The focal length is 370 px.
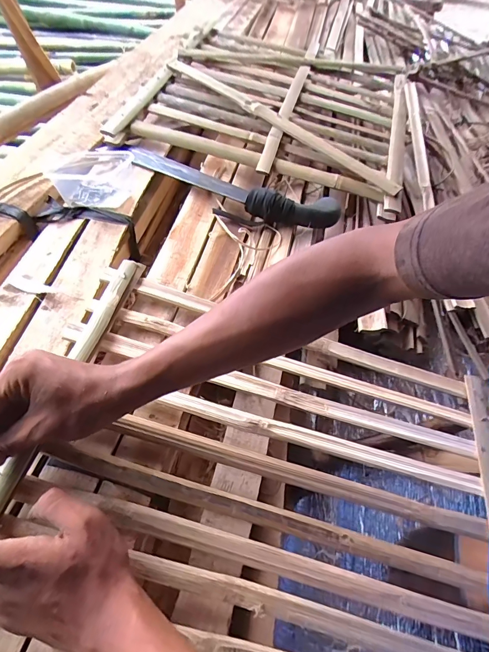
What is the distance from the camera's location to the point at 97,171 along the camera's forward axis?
0.581m

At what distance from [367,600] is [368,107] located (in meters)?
0.800

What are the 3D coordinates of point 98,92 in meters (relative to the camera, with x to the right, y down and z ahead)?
(-0.282, -0.452, 0.709)

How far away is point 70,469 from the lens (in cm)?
33.8

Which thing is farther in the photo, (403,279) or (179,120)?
(179,120)

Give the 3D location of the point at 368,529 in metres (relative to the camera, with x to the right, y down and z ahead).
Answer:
(0.154, 0.253, 0.454)

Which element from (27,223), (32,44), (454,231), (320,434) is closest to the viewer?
(454,231)

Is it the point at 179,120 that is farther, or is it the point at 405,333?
the point at 179,120

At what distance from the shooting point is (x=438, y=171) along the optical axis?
77.3cm

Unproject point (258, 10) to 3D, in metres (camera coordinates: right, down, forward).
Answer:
(0.041, -0.943, 1.095)

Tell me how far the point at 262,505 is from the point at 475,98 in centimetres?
122.1

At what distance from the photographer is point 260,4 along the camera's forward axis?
3.638 feet

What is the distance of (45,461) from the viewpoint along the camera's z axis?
339 mm

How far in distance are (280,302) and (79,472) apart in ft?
0.794

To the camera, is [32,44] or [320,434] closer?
[320,434]

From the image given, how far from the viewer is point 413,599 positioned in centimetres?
32.7

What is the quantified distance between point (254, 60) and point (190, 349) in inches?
30.10

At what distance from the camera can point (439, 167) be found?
2.502 ft

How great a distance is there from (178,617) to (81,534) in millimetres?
131

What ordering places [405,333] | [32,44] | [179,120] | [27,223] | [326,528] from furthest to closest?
[32,44], [179,120], [405,333], [27,223], [326,528]

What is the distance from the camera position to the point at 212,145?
23.36 inches

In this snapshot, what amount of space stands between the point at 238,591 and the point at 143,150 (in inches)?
24.01

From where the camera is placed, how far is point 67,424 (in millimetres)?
280
